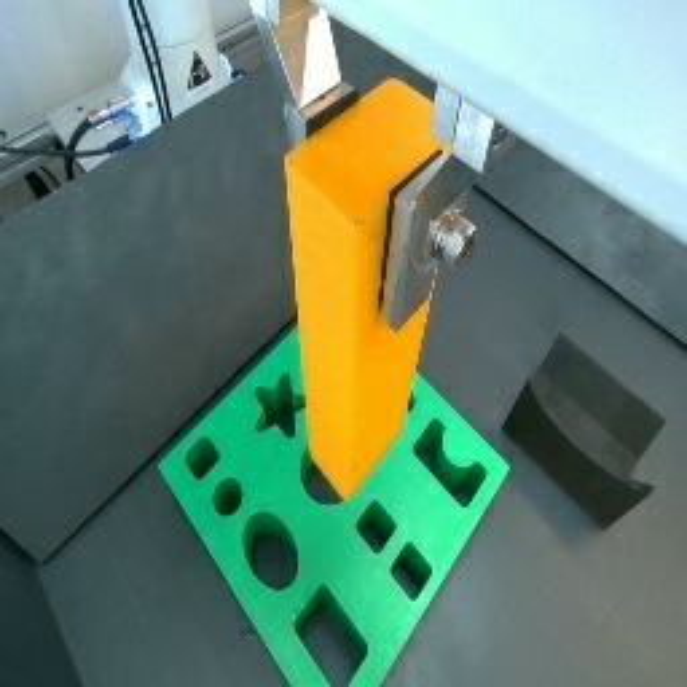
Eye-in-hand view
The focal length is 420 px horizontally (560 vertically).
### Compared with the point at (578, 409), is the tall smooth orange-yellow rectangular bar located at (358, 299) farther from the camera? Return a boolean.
False

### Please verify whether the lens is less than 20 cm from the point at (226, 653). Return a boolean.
False

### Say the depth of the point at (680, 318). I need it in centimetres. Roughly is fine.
Approx. 50 cm

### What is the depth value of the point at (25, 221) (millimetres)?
Approx. 342 mm

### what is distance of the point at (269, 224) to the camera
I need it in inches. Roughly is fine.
Approx. 19 in

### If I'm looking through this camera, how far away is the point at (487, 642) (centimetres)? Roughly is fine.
Approx. 36 cm

